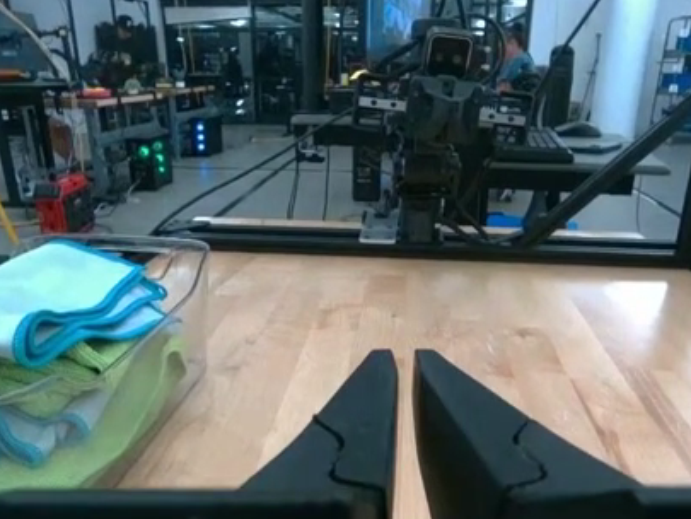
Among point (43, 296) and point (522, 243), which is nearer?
point (43, 296)

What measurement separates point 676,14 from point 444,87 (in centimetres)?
412.3

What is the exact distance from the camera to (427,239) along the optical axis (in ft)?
2.522

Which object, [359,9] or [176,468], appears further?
[359,9]

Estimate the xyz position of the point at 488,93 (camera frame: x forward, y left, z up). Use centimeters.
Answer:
(59.3, -15.3, 17.7)

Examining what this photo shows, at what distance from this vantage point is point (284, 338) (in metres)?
0.532

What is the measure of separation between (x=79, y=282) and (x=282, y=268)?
32.9 centimetres

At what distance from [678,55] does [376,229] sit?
3939 mm

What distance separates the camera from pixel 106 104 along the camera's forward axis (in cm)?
424.2

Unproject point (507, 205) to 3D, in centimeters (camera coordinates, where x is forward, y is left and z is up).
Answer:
(123.1, -36.1, 11.9)

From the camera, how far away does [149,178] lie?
461.4 centimetres

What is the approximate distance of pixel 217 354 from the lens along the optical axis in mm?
503

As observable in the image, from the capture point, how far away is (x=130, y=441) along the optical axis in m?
0.352

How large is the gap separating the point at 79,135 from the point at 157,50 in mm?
1234

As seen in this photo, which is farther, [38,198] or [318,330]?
[38,198]

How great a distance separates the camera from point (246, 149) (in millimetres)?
5117

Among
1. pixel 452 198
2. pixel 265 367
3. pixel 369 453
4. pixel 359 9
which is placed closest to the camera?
pixel 369 453

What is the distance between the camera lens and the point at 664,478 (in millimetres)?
341

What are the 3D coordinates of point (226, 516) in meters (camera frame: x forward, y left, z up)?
(0.035, 0.008, -0.016)

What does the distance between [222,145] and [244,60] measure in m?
0.796

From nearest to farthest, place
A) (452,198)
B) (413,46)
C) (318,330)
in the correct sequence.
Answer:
(318,330)
(413,46)
(452,198)

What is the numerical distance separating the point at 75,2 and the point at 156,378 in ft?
16.719

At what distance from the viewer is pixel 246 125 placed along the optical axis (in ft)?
17.502
